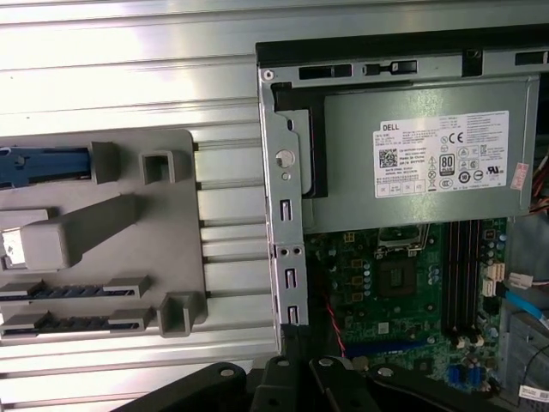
**Question:** Taking 22 centimeters as the threshold, is the point at (274, 191) beyond it from the camera? Yes or no?
**Answer:** No.

**Question:** Say the depth of the point at (155, 32). Use cm.
**Answer:** 31.7 centimeters.

**Question:** Is the point at (286, 198) nearer than 40 centimeters to the camera or not? Yes or no?
**Answer:** Yes.

**Question:** Less than 20 centimeters between the lens and the point at (178, 363)? Yes or no?
**Answer:** No.

